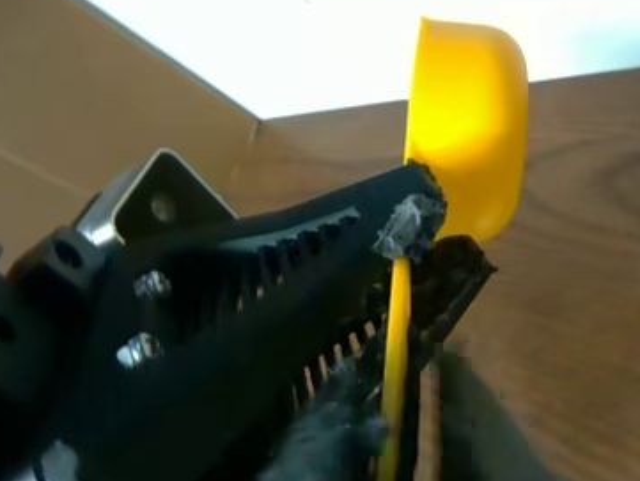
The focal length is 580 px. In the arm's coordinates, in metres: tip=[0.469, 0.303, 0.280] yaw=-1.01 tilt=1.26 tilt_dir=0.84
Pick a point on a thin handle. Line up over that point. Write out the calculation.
Thin handle: at (399, 354)
Where the gripper would land: below the image
Gap right in the image ≈ 0.010 m
Gap up in the image ≈ 0.004 m
Image right, in the arm's axes = (cos(yaw), sin(yaw)) = (cos(-1.01), sin(-1.01)) = (0.532, -0.847)
Image up, in the arm's axes = (-sin(yaw), cos(yaw)) = (0.847, 0.532)
Move = gap right × image right + gap up × image up = 0.010 × (0.532, -0.847) + 0.004 × (0.847, 0.532) = (0.009, -0.006) m
Target = tip + move = (0.469, 0.303) + (0.009, -0.006) = (0.478, 0.297) m
Length of the move = √(0.009² + (-0.006)²) = 0.011 m
Lined up already (within 0.02 m)? 0.011 < 0.02, so yes
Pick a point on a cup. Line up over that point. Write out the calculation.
Cup: at (470, 121)
Where the gripper would land: below the image
Gap right in the image ≈ 0.020 m
Gap up in the image ≈ 0.066 m
Image right, in the arm's axes = (cos(yaw), sin(yaw)) = (cos(-1.01), sin(-1.01)) = (0.532, -0.847)
Image up, in the arm's axes = (-sin(yaw), cos(yaw)) = (0.847, 0.532)
Move = gap right × image right + gap up × image up = 0.020 × (0.532, -0.847) + 0.066 × (0.847, 0.532) = (0.067, 0.018) m
Target = tip + move = (0.469, 0.303) + (0.067, 0.018) = (0.536, 0.321) m
Length of the move = √(0.067² + 0.018²) = 0.069 m
Lined up already (within 0.02 m)? 0.069 ≥ 0.02, so no
